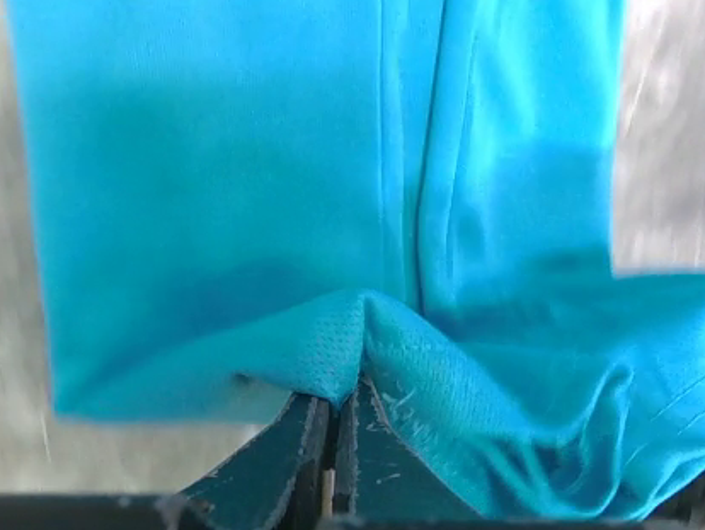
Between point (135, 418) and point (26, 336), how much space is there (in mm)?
38

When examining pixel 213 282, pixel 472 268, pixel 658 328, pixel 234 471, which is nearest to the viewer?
pixel 234 471

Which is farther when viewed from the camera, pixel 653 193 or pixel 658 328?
pixel 653 193

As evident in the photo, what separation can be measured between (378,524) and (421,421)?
122mm

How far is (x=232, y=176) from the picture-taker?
0.640ft

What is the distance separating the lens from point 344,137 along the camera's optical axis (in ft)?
0.69

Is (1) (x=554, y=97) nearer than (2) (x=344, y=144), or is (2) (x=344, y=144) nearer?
(2) (x=344, y=144)

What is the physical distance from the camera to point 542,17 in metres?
0.25

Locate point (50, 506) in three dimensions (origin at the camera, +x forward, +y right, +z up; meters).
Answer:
(0.033, -0.015, -0.012)

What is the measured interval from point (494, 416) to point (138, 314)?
0.10 metres

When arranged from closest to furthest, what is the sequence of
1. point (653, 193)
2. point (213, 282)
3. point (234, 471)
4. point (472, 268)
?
point (234, 471) < point (213, 282) < point (472, 268) < point (653, 193)

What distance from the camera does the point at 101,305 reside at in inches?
7.28

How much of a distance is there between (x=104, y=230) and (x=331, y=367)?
0.08 metres

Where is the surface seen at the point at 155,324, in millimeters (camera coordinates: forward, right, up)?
(191, -56, -17)

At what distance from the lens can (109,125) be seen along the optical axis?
0.18 m

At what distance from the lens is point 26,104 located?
0.17 metres

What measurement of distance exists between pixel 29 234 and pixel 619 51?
23.1 cm

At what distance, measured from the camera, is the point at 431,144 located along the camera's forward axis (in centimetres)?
23.0

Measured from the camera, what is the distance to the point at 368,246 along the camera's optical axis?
8.66 inches

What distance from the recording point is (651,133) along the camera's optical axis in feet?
1.05

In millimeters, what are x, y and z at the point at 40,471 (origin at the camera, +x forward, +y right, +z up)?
(192, -91, -60)

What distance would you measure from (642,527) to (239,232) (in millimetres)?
175

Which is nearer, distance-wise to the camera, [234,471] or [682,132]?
[234,471]
